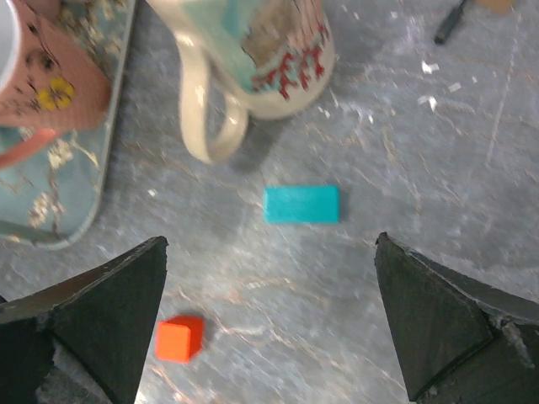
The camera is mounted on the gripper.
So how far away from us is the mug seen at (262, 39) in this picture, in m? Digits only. 0.177
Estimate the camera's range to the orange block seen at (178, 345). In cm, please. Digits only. 25.6
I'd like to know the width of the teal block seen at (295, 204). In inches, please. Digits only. 0.9
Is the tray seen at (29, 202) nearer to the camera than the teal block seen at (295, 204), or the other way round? teal block
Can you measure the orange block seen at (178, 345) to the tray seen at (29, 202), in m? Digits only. 0.189
